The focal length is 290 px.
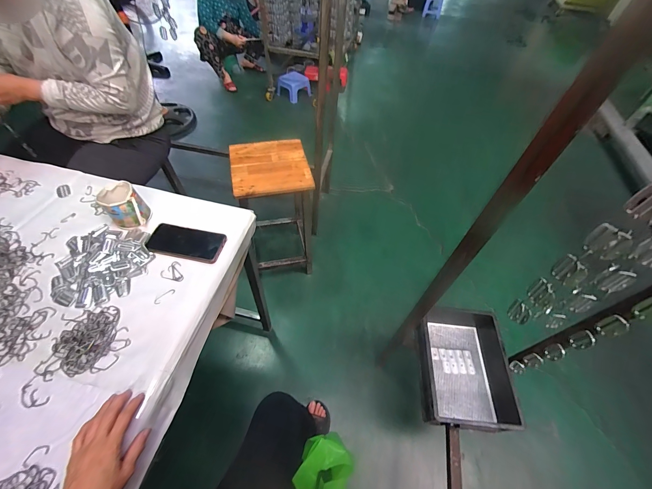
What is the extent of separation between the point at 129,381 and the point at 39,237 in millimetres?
415

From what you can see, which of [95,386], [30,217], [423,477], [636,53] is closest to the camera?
[636,53]

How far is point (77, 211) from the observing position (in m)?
0.678

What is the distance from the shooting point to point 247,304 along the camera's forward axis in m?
1.458

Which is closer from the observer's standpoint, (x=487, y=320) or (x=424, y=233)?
(x=487, y=320)

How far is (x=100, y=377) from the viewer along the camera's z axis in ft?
1.562

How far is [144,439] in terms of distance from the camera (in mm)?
443

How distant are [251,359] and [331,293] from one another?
0.483 metres

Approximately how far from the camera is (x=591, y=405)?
1.171 m

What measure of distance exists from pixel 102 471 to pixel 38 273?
42.1cm

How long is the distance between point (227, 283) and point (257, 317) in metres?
0.629

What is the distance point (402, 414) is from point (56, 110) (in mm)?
1537

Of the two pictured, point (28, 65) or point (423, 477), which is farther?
point (423, 477)

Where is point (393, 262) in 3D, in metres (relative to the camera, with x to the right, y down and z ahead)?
(0.387, 0.100, 1.638)

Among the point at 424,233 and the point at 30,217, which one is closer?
the point at 30,217

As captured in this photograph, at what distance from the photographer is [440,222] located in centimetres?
175.6

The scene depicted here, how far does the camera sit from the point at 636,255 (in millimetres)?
372

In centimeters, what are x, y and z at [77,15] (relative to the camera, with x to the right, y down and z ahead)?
(-58.1, -53.6, 67.6)

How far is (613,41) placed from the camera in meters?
0.297

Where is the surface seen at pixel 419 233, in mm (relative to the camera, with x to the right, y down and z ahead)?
(567, -66, 1743)

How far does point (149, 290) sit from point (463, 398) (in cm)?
92.0

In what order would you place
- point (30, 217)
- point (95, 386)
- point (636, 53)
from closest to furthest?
point (636, 53) < point (95, 386) < point (30, 217)

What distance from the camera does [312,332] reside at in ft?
4.400
